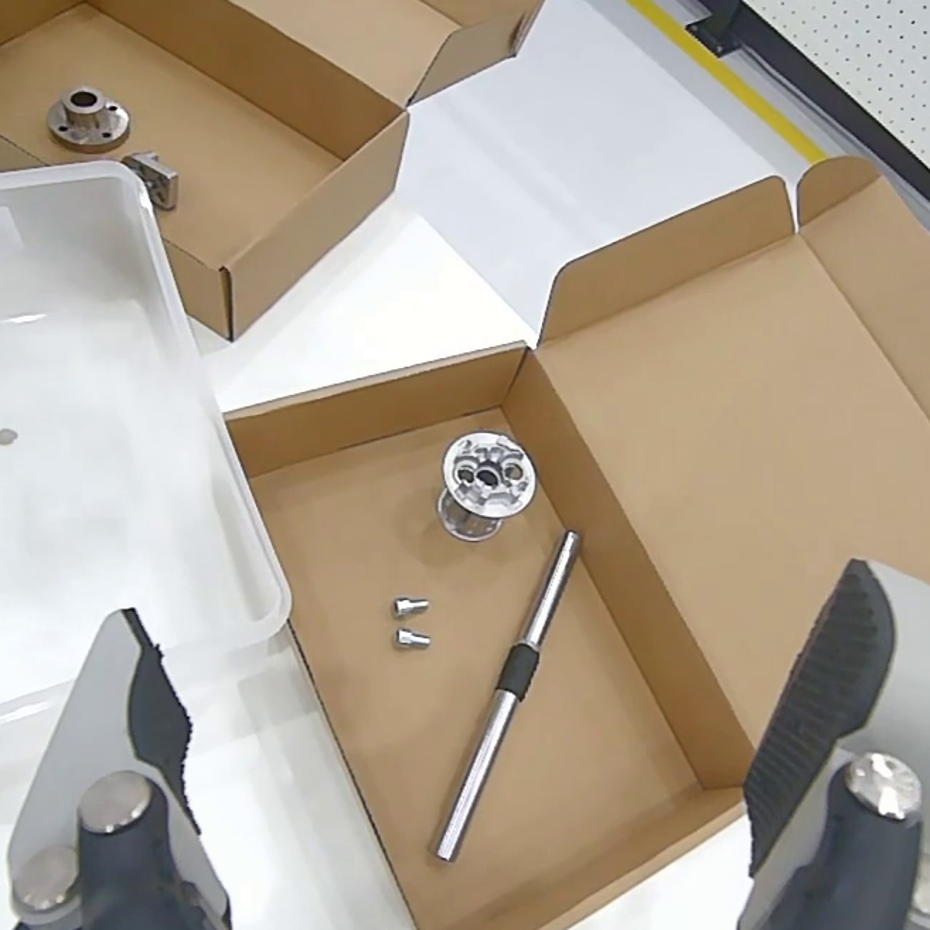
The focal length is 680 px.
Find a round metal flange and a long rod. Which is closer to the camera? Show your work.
Round metal flange: at (81, 118), depth ≈ 48.1 cm
Long rod: at (504, 701), depth ≈ 40.6 cm
Compare the depths: 40.6 < 48.1
Closer: long rod
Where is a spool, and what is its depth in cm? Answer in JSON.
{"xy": [474, 487], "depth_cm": 41.2}
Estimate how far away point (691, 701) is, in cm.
42.1
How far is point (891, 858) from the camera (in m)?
0.067
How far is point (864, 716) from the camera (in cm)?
7.8
